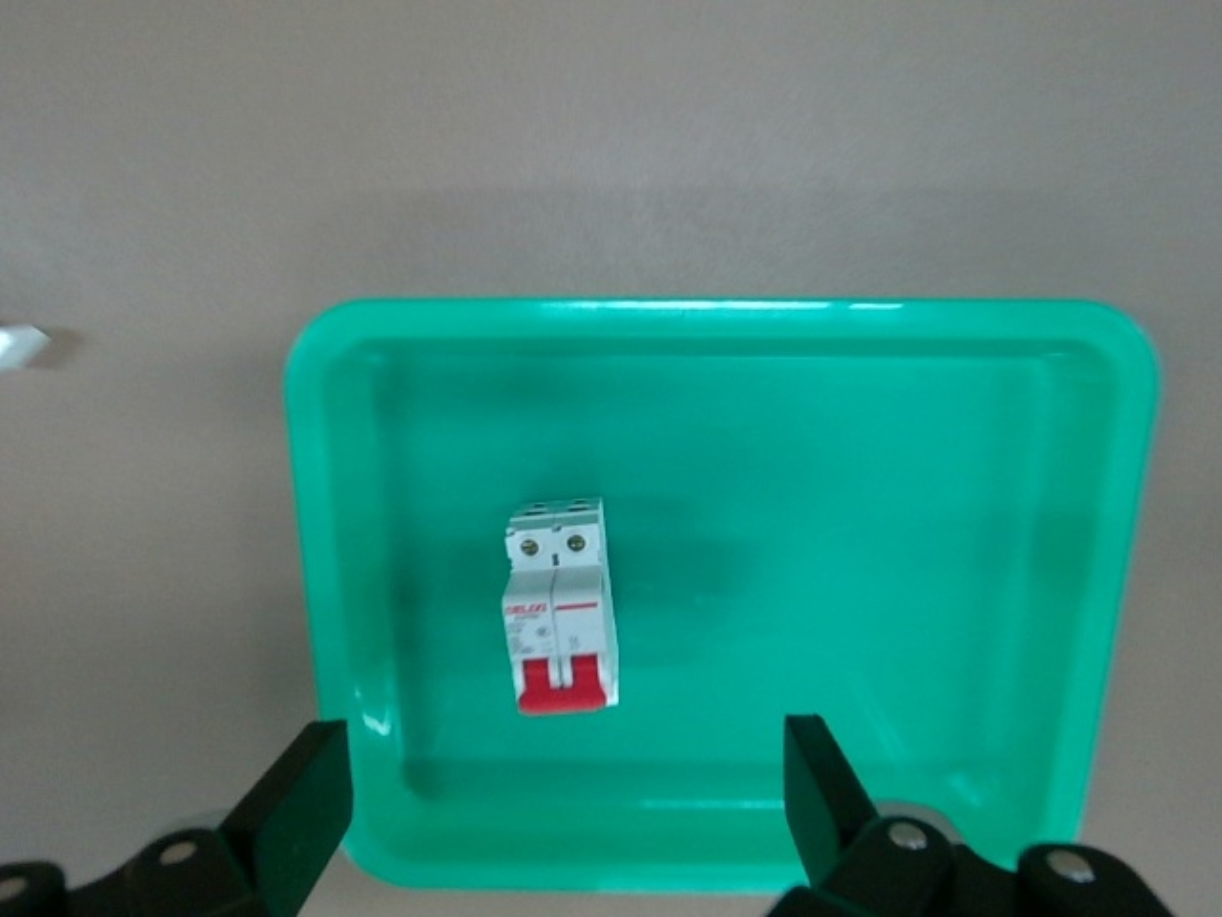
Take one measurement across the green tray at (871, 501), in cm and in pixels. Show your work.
Physical size ≈ 32.8 cm
Edge pixels: (308, 596), (1119, 596)
Size in pixels = 1119 - 308 = 811 px
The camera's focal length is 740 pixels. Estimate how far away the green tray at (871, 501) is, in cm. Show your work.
Depth = focal length · physical size / size in pixels = 740 · 32.8 / 811 = 29.9 cm
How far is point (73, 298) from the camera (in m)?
0.299
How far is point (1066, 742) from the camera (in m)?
0.317
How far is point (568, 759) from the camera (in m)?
0.347
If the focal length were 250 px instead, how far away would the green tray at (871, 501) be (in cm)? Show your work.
Depth = focal length · physical size / size in pixels = 250 · 32.8 / 811 = 10.1 cm
